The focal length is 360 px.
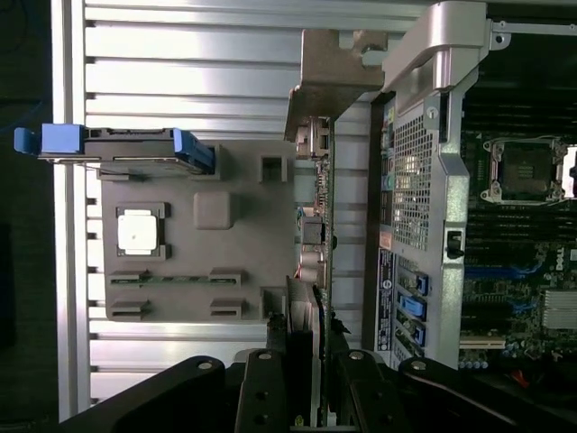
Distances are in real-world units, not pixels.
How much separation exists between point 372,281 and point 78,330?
0.351 m

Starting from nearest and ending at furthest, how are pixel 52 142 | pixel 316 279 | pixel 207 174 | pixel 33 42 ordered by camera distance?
1. pixel 316 279
2. pixel 52 142
3. pixel 207 174
4. pixel 33 42

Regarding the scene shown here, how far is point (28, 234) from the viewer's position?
1.274 metres

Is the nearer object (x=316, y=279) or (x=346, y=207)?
(x=316, y=279)

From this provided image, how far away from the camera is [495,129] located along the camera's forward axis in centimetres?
39.6

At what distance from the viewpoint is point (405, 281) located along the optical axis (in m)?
0.378

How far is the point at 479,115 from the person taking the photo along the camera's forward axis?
15.50 inches

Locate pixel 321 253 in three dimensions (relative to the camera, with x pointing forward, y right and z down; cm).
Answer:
(14.3, 1.4, 1.3)

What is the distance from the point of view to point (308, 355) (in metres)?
0.123

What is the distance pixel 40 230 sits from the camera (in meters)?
1.274

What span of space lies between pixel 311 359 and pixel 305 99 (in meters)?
0.089

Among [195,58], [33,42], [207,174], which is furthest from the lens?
[33,42]

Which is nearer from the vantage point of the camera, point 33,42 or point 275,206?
point 275,206

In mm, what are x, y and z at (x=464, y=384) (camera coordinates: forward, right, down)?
(91, 46, 42)

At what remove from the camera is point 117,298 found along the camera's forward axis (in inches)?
15.99

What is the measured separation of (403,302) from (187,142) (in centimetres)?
21.7

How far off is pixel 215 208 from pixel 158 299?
0.198 metres

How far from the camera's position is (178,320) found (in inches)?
16.21

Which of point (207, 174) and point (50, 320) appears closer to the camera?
point (207, 174)

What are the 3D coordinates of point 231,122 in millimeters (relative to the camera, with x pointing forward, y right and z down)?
(407, -65, -113)

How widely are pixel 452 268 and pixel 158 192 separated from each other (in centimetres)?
31.0

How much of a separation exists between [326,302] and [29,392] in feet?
5.377

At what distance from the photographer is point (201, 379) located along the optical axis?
0.093 m
